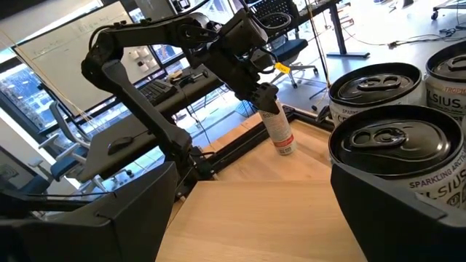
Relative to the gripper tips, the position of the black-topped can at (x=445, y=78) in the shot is higher.
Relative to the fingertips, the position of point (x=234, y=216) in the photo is lower.
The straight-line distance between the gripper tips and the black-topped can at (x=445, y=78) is 0.12 meters.
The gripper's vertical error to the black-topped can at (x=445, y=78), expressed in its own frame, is 0.04 meters up.
